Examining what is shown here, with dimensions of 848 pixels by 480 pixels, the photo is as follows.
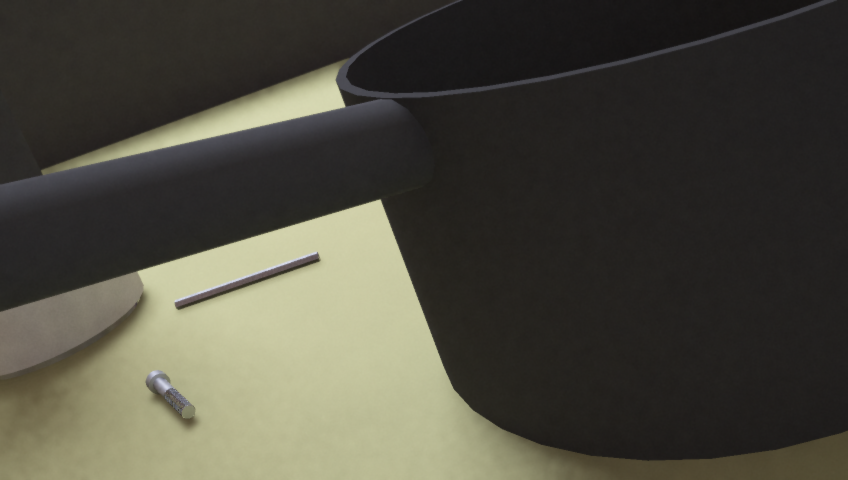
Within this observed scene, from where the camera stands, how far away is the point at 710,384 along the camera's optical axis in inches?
7.47

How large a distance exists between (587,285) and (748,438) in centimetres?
5.2

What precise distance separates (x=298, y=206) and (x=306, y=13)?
710 millimetres

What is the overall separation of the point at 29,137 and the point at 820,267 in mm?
780

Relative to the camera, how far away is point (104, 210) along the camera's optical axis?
0.510ft

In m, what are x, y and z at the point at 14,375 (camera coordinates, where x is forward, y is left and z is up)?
(0.368, 0.173, -0.057)

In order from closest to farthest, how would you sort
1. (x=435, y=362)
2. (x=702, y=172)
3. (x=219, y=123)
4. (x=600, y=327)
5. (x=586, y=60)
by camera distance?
1. (x=702, y=172)
2. (x=600, y=327)
3. (x=435, y=362)
4. (x=586, y=60)
5. (x=219, y=123)

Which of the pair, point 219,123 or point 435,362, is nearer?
point 435,362

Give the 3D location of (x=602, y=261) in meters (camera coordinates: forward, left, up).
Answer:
(0.183, -0.038, -0.005)

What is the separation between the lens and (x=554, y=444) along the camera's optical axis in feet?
0.716

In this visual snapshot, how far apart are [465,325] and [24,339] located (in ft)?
0.742

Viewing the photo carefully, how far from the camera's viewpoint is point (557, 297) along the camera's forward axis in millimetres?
193

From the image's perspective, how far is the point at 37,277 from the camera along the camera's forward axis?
0.496ft

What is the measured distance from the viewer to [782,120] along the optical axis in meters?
0.164

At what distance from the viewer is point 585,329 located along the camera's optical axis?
0.634 ft

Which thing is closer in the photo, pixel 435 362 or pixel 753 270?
pixel 753 270

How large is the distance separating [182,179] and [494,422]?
0.114 metres

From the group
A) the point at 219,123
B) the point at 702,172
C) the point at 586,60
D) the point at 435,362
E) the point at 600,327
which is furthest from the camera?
the point at 219,123

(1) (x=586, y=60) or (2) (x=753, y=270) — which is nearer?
(2) (x=753, y=270)

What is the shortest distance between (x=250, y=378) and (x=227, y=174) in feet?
0.493

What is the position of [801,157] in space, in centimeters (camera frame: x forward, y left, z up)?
(16.7, -7.3, 1.6)

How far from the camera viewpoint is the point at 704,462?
0.198 meters

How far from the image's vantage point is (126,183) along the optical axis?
159 mm
